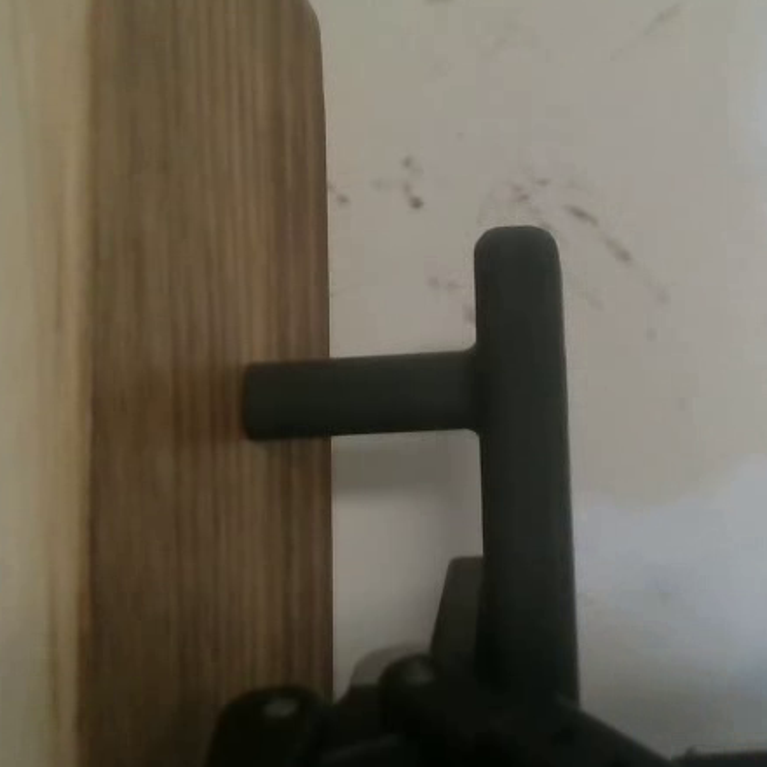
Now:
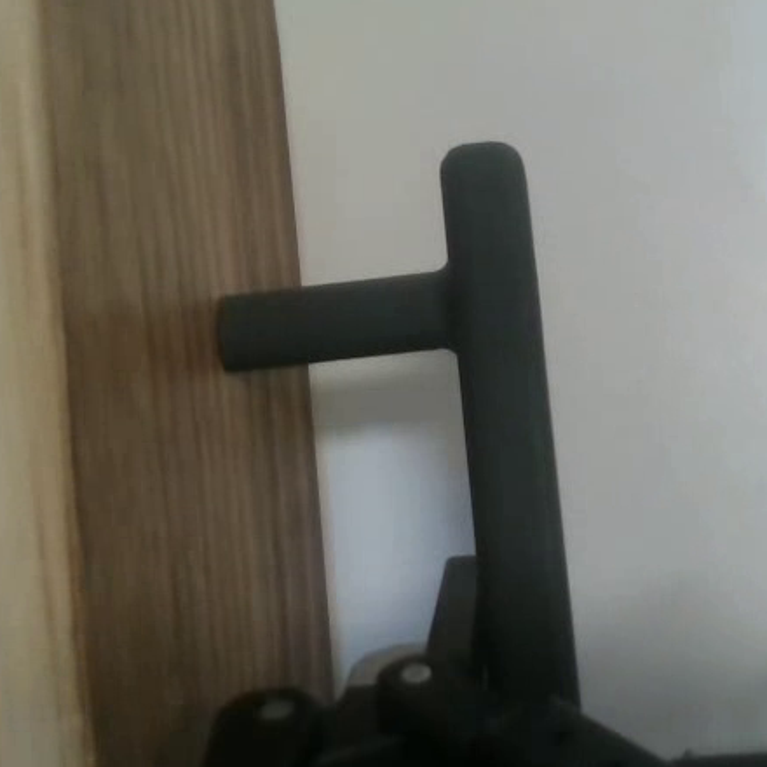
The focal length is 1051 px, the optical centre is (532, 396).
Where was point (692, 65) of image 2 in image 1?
out of view
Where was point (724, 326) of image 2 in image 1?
out of view
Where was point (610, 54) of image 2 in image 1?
out of view
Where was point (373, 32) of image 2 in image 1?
out of view
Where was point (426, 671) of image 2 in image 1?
on the gripper
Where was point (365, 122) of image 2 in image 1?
out of view
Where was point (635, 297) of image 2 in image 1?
out of view
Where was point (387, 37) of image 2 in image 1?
out of view
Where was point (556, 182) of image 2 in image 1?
out of view
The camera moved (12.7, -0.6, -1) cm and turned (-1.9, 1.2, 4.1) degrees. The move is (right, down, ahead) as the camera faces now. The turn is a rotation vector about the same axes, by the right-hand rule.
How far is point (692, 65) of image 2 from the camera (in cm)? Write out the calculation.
In image 1: out of view, so can't triangulate
Estimated depth ≈ 25.2 cm
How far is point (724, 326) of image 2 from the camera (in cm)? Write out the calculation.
In image 1: out of view, so can't triangulate
Estimated depth ≈ 24.6 cm
